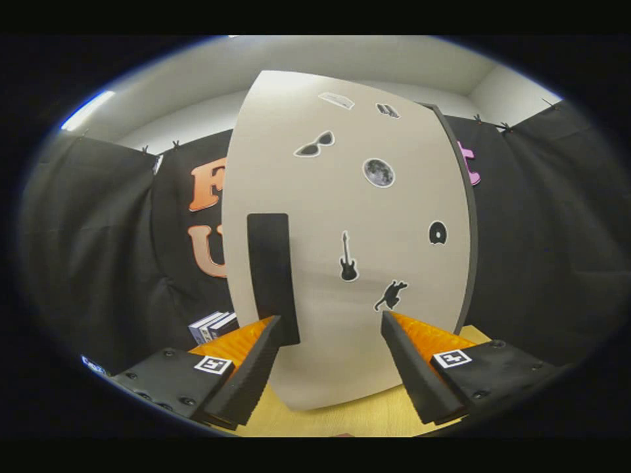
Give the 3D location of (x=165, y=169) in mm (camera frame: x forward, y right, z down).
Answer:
(968, -867, -448)

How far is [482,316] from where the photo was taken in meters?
0.65

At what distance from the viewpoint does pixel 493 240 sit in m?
0.65

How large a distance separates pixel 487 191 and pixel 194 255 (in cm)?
132.3

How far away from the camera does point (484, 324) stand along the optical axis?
0.65m

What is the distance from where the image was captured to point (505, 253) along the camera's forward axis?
0.63 m

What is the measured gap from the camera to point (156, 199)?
0.95 meters

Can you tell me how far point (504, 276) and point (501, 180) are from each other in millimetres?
485

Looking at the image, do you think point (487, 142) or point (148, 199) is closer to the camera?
point (487, 142)

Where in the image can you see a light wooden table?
[356, 417]

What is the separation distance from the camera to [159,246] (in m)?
0.92

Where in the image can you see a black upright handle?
(272, 276)

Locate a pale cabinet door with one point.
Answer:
[356,217]

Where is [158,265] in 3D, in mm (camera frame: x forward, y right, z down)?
(913, -835, 160)

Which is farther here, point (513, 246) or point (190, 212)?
point (190, 212)

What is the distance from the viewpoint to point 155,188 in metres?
0.97

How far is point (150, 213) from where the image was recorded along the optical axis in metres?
0.94

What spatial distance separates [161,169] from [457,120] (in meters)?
1.61
